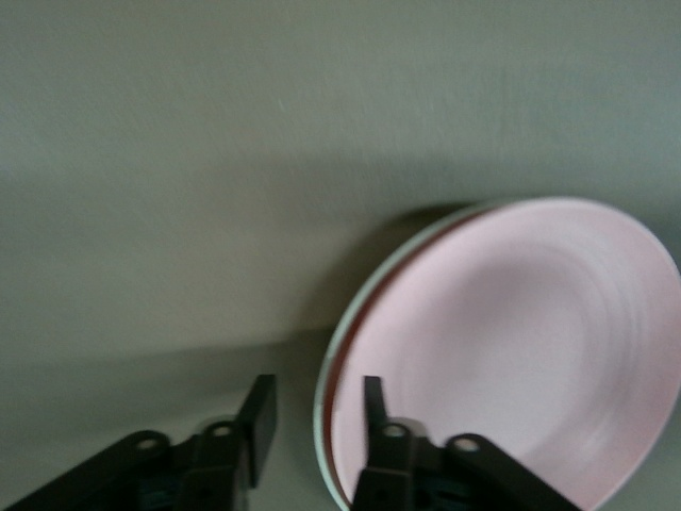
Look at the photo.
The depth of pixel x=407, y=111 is 18.4 cm.
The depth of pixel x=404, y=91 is 18.2 cm.
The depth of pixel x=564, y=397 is 23.6 cm.
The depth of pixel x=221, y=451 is 10.7 cm.
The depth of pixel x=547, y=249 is 20.2 cm.
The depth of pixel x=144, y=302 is 17.0 cm.
